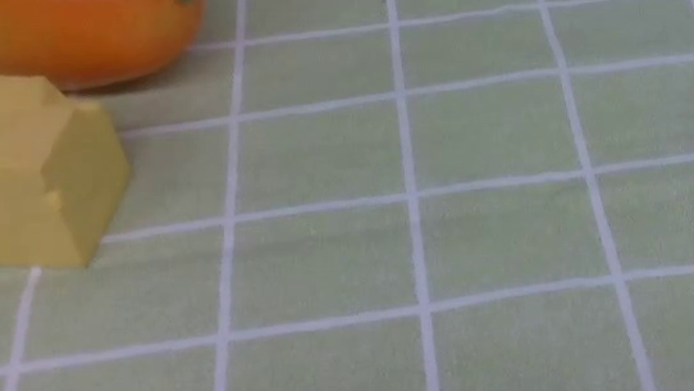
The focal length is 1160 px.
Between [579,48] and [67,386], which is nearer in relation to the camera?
[67,386]

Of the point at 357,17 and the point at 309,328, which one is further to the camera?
the point at 357,17

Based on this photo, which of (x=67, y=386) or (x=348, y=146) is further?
(x=348, y=146)

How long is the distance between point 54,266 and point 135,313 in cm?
2.8

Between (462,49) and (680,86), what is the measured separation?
0.067 metres

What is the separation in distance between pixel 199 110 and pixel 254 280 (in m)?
0.071

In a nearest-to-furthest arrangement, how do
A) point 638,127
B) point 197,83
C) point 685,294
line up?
point 685,294 < point 638,127 < point 197,83

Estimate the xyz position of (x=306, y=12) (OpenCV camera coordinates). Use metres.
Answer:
(-0.013, -0.058, 0.374)

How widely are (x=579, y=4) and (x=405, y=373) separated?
5.68 inches

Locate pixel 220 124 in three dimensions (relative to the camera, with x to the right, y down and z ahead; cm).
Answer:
(-3.5, -2.0, 34.1)

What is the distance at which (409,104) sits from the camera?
0.334 meters

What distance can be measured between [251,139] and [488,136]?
6.7 cm

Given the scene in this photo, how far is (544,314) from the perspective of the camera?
10.72 inches

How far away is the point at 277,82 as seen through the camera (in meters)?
0.350

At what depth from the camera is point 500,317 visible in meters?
0.274

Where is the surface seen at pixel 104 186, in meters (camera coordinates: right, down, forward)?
(-0.062, -0.002, 0.313)

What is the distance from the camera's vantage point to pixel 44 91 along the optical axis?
308 mm

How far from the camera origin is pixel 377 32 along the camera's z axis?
0.360 m

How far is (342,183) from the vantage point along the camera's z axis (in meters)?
0.316

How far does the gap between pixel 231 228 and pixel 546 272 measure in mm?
84

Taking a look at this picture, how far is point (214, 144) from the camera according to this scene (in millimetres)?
336

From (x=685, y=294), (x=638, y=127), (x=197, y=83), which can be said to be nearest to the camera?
(x=685, y=294)

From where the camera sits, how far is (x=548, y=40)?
1.132 feet
